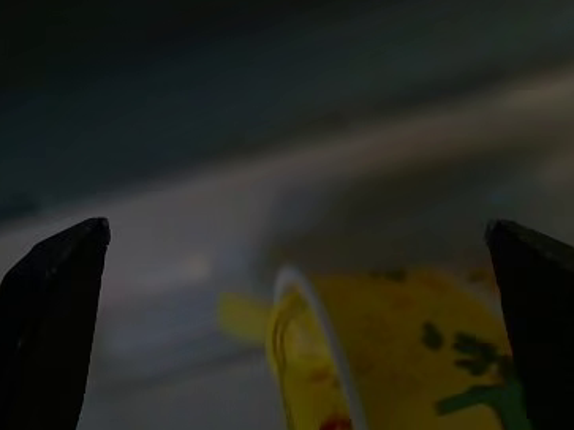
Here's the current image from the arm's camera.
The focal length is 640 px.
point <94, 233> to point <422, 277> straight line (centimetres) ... 7.8
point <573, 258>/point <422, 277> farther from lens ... point <422, 277>
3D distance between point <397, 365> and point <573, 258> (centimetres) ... 4.8
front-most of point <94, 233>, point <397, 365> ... point <94, 233>
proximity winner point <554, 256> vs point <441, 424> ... point <554, 256>
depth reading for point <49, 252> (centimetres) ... 8.6
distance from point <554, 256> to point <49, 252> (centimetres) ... 7.1
